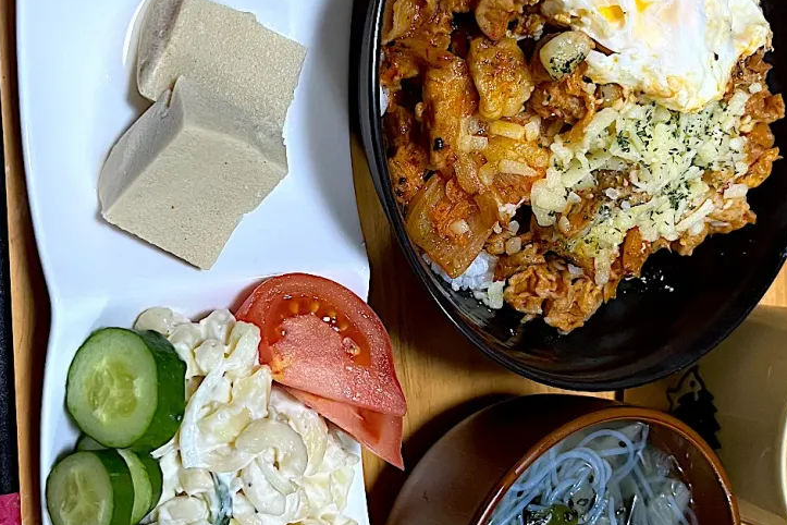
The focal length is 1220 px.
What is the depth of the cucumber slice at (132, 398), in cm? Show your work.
Edges: (118, 327), (119, 449)
Physical size: about 3.2 cm
Size in the image = sqrt((119 - 118)^2 + (449 - 327)^2) = 122 px
Distance = focal length * physical size / size in the image = 1220 * 3.2 / 122 = 32.0 cm
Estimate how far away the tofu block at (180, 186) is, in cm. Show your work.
Edges: (232, 104), (142, 241)
Physical size: about 4.3 cm
Size in the image = sqrt((232 - 142)^2 + (241 - 104)^2) = 164 px
Distance = focal length * physical size / size in the image = 1220 * 4.3 / 164 = 32.0 cm
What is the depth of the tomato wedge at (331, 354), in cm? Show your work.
Edges: (235, 313), (394, 365)
Physical size: about 4.8 cm
Size in the image = sqrt((394 - 235)^2 + (365 - 313)^2) = 167 px
Distance = focal length * physical size / size in the image = 1220 * 4.8 / 167 = 35.1 cm
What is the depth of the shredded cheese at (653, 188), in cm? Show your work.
Edges: (529, 205), (746, 111)
Physical size: about 6.9 cm
Size in the image = sqrt((746 - 529)^2 + (205 - 111)^2) = 236 px
Distance = focal length * physical size / size in the image = 1220 * 6.9 / 236 = 35.7 cm
